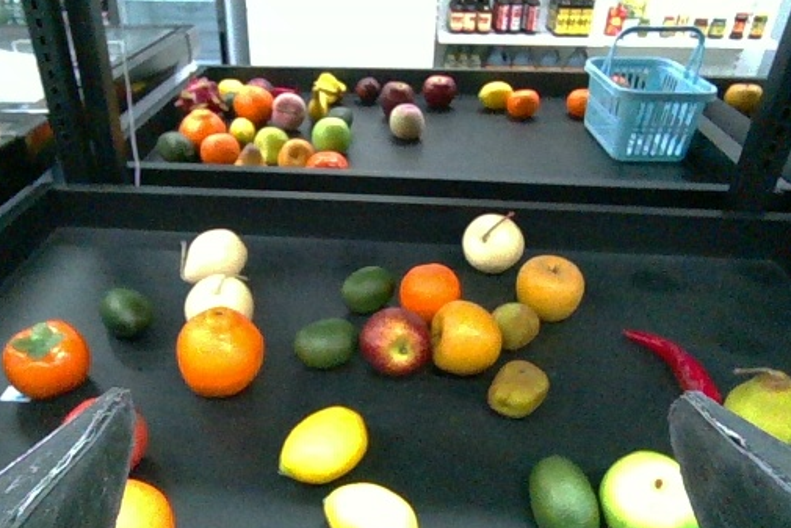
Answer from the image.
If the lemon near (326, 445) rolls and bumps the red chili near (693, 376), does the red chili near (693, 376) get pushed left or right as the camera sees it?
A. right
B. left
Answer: A
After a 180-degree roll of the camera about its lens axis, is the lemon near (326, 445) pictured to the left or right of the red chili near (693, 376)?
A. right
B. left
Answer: A
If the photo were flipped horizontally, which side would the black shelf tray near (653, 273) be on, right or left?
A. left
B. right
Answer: A
